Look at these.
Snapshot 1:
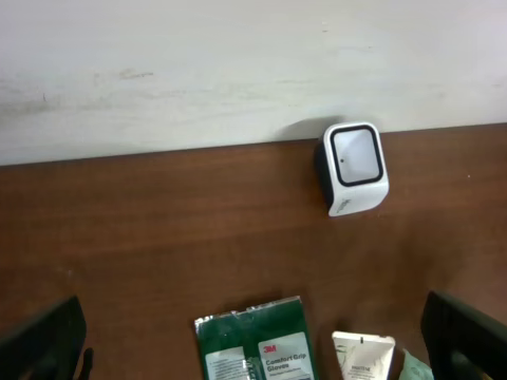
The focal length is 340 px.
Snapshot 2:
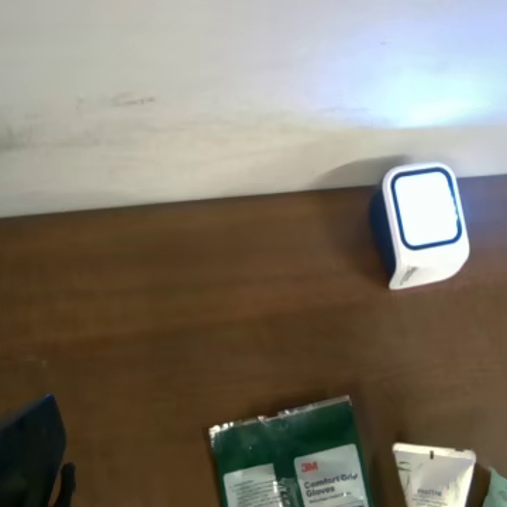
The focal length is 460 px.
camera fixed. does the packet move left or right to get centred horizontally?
left
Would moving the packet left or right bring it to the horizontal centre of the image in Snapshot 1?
left
